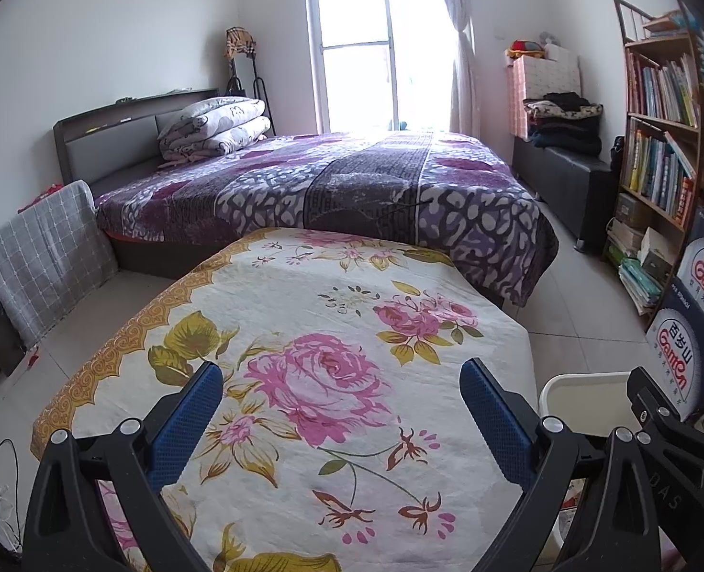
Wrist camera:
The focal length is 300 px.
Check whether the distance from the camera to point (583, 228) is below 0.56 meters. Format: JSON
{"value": false}

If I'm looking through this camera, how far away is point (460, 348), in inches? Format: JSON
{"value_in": 14}

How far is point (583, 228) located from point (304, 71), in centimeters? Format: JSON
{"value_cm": 258}

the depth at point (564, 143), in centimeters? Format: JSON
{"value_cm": 126}

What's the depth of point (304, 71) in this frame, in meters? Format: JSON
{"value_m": 2.20}

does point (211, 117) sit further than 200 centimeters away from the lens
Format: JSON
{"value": false}

